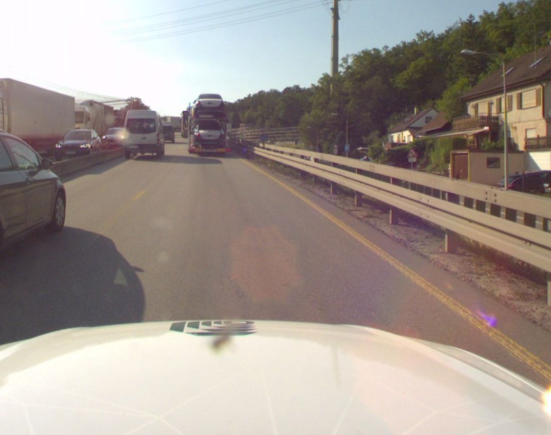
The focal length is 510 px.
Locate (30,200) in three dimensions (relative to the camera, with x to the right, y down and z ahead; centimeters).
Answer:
(-313, -19, 620)

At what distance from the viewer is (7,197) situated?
555cm

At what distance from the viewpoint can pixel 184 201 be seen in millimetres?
10998

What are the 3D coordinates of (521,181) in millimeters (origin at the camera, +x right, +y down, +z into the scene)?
(12091, -1966, 28041)

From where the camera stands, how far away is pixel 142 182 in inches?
578

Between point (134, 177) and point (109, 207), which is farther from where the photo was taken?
point (134, 177)

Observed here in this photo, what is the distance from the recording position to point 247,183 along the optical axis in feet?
48.3

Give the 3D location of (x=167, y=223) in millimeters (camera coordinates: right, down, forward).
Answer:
(-1816, 104, 8331)

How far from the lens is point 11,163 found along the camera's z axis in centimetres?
585

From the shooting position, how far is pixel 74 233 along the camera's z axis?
7441 millimetres

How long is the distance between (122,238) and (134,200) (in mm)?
3964

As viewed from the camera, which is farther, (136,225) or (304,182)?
(304,182)

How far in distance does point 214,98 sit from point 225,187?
57.9 feet

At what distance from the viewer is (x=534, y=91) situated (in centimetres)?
3861

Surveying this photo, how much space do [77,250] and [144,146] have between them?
802 inches

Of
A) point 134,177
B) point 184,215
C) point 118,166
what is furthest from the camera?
point 118,166

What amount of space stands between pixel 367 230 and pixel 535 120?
117 ft

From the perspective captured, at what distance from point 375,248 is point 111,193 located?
297 inches

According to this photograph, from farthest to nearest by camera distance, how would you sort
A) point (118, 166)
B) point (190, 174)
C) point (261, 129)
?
point (261, 129) → point (118, 166) → point (190, 174)

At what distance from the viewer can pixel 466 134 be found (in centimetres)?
4249

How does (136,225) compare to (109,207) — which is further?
(109,207)

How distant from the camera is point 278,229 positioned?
26.0 ft

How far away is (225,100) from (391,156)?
27.3 meters
